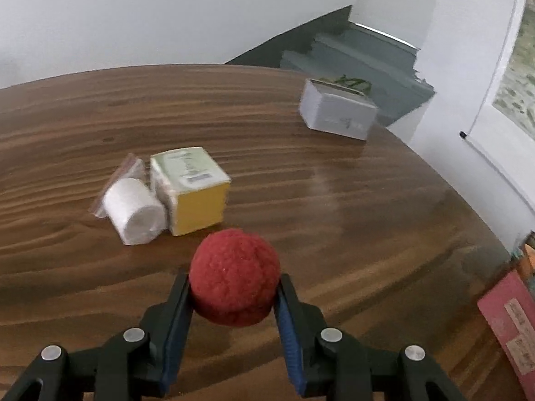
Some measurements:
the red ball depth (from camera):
9.9 centimeters
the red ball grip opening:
3.4 centimeters
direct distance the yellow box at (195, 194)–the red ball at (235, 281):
10.6 centimeters
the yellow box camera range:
19.5 centimeters
